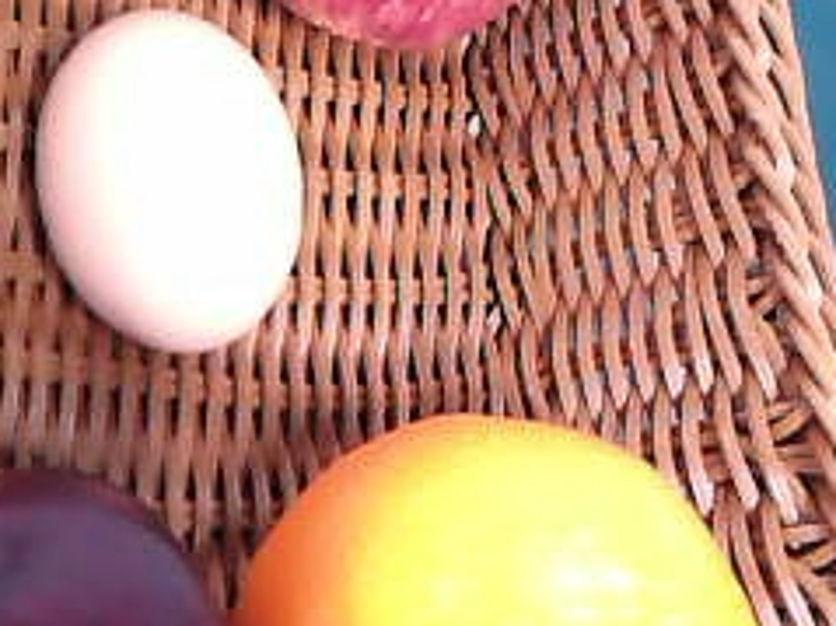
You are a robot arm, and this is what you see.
(1) Suppose the pale egg located at (169,190) stays put and the orange located at (505,568) gets nudged toward it. Seen from the camera, does the orange located at (505,568) slide right or left?
Solution: Left.
(2) If someone blew on the pale egg located at (169,190) from the side facing away from the middle of the photo, which way would it drift in the image, left or right?
Solution: Right.
(3) Rejecting the object shown lower in the frame, which of the pale egg located at (169,190) or the orange located at (505,568) would be chosen?
Solution: The pale egg.
